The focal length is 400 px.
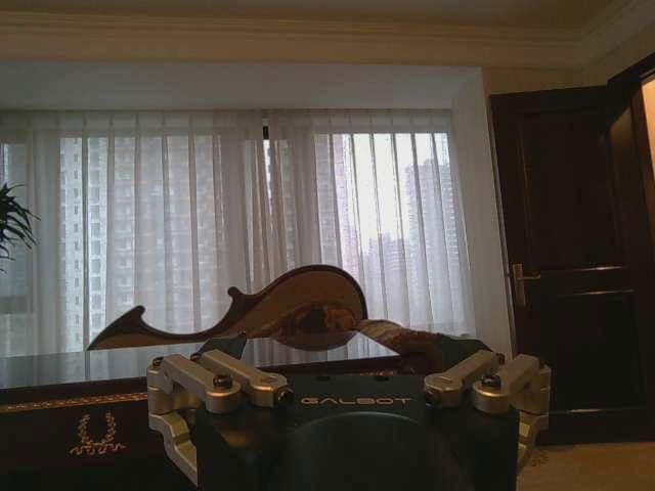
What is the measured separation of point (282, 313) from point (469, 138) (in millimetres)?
1663

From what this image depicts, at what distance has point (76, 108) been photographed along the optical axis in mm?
2776

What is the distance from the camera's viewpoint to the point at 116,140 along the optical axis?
9.763ft

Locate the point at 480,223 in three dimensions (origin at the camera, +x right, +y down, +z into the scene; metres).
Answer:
(1.019, -0.159, 2.566)

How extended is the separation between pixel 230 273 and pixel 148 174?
3.155ft

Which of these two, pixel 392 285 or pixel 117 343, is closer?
pixel 117 343

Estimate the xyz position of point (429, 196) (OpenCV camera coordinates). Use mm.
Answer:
(884, -422, 3291)

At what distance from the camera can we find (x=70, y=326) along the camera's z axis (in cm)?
280.7

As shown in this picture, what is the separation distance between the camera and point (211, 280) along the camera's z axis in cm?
297.3

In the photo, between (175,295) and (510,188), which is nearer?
(510,188)

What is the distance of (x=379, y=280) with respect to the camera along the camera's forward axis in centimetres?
316.2

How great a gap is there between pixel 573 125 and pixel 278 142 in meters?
2.006

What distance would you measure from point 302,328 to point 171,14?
185.2 centimetres

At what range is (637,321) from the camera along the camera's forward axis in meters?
2.158

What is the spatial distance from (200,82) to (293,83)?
0.573m

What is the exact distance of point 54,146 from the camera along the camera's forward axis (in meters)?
2.917

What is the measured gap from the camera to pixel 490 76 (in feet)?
8.022

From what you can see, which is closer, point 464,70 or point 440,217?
point 464,70

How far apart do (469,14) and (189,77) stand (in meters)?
1.693

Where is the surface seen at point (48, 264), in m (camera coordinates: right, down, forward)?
(-1.944, 0.116, 2.833)

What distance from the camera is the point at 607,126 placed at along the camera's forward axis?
88.81 inches
